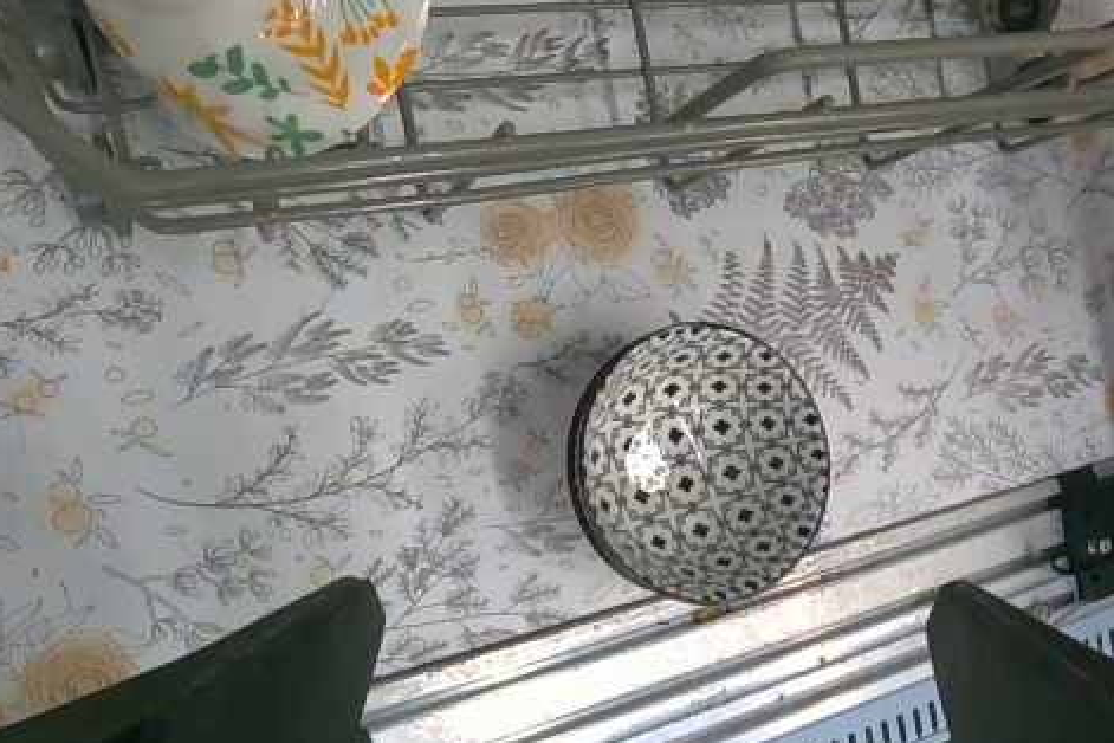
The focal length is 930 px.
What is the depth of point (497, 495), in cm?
41.6
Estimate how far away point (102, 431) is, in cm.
35.3
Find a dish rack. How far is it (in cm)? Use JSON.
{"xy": [836, 53], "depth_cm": 23.7}
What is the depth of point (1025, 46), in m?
0.26
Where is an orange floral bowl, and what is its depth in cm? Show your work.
Position in the image: (273, 22)
Edge pixels: (100, 30), (422, 30)
Size in the image = 422 - 100 = 322 px
Physical size: about 9.6 cm
Depth = focal length * physical size / size in the image = 930 * 9.6 / 322 = 27.7 cm
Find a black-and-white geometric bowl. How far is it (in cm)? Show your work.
Position in the image: (698, 438)
Edge pixels: (662, 592), (737, 330)
Size in the image = sqrt((737 - 662)^2 + (592 - 330)^2) = 273 px
Physical size: about 11.1 cm
Depth = focal length * physical size / size in the image = 930 * 11.1 / 273 = 37.8 cm
